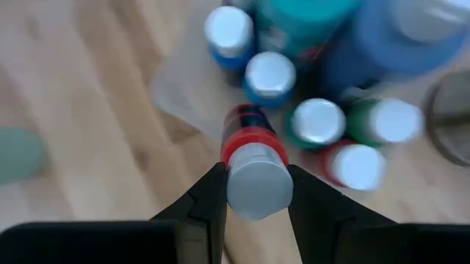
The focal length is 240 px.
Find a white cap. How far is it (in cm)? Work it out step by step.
Pixel: (229, 23)
Edges: (212, 46), (245, 14)
Apparent span = √((245 − 212)² + (46 − 14)²) = 46 px
Real span ≈ 2.9 cm
Distance = focal length × real span ÷ apparent span = 240 × 2.9 ÷ 46 = 15.1 cm
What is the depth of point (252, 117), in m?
0.145
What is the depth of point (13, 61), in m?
0.281
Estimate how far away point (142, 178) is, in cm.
25.7
